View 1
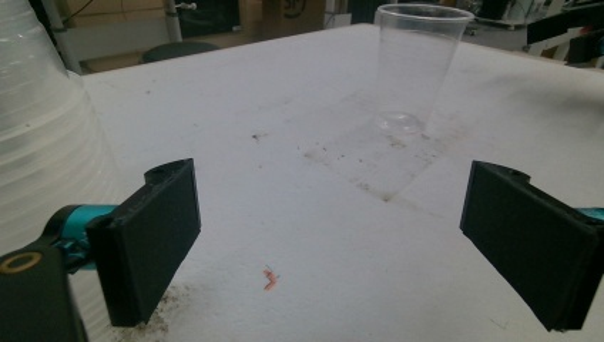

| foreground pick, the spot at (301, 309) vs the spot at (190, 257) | spot at (301, 309) |
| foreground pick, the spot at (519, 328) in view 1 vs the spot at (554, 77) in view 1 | spot at (519, 328) in view 1 |
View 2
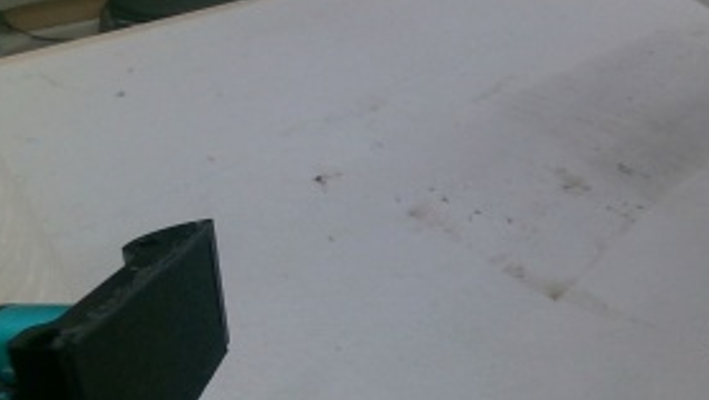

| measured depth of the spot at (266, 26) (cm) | 43 |
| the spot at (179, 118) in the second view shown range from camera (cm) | 31 |
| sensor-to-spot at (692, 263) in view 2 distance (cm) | 20 |
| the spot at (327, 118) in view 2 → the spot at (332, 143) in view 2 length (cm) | 3 |
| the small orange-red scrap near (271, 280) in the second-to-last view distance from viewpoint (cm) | 15 |
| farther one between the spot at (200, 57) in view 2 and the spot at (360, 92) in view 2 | spot at (200, 57) in view 2 |
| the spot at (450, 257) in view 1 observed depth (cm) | 16 |
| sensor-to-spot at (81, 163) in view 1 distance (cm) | 10 |
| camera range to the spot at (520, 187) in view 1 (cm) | 8 |
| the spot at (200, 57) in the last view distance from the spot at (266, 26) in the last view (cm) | 7 |
